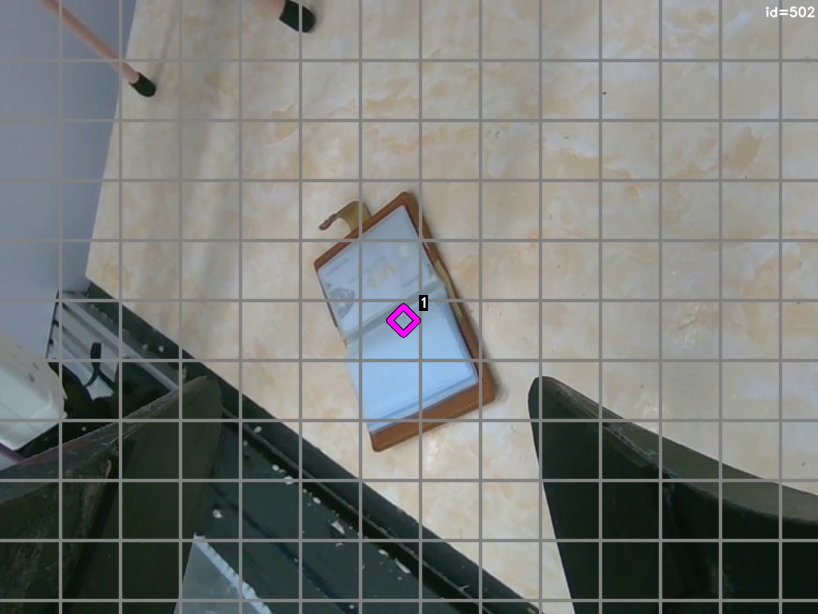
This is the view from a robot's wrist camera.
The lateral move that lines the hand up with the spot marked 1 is 14 millimeters right.
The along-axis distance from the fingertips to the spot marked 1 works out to 162 millimeters.
